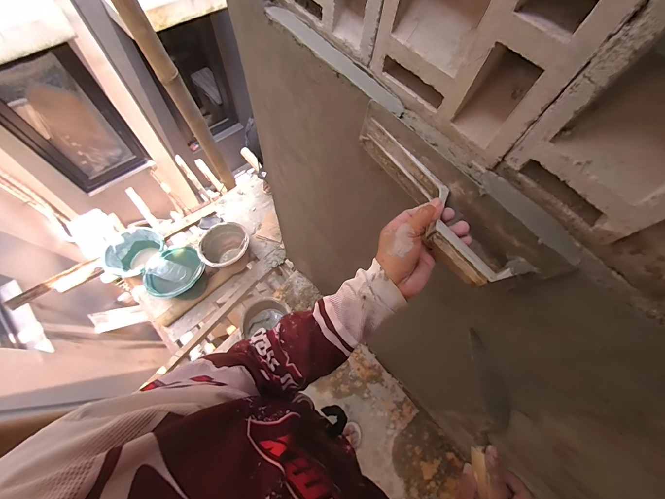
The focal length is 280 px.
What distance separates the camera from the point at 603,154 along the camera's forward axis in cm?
24.9

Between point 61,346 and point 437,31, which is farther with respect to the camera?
point 61,346

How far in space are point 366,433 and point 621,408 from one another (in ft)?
3.600

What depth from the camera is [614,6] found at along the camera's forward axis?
0.621 ft

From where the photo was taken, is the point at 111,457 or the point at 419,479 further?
the point at 419,479

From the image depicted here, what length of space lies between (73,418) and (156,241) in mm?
1430

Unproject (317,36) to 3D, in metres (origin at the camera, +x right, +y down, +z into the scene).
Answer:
(-0.021, -0.294, 0.390)

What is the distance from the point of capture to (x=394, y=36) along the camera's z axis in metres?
0.315

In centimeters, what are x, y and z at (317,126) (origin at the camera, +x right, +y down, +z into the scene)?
(-2.8, -22.3, 51.3)

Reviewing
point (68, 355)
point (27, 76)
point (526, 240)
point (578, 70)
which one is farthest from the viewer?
point (27, 76)

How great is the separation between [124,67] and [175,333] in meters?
1.973

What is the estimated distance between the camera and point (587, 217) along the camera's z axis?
11.33 inches

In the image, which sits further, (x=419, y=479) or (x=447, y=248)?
(x=419, y=479)

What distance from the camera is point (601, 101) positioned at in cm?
24.1

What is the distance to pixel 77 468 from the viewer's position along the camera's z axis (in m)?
0.167

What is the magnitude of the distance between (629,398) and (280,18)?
675 mm

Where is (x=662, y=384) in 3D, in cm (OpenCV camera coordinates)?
(35.1, 14.4, 30.0)

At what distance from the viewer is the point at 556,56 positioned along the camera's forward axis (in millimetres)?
226

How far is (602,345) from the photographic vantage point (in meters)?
0.329

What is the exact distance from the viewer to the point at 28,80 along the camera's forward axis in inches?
68.80

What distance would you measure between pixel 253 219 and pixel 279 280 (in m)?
0.374

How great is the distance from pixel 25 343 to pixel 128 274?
0.537m

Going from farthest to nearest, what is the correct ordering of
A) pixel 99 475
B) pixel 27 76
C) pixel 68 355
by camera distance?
pixel 27 76 > pixel 68 355 > pixel 99 475
